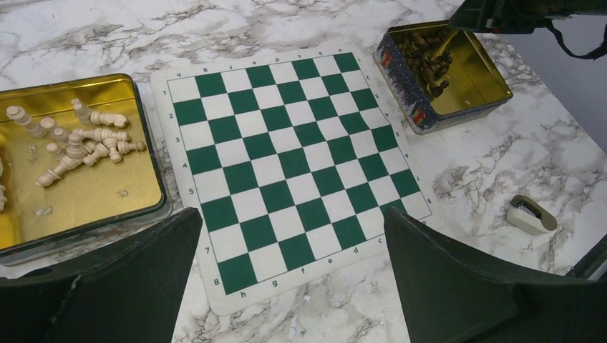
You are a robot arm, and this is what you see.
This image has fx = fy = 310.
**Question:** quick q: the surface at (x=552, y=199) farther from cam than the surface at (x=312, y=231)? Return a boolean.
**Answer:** True

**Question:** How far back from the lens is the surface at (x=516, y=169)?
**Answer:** 0.513 m

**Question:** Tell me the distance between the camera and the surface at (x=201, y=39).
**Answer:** 0.466 m

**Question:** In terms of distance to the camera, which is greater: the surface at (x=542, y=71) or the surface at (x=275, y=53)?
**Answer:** The surface at (x=542, y=71)

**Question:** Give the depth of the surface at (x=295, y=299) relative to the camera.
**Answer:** 0.360 m

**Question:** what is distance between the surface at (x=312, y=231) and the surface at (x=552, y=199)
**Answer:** 0.416 m

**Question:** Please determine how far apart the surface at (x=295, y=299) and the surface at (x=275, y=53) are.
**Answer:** 0.362 m

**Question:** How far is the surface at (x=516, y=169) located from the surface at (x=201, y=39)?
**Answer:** 0.548 m

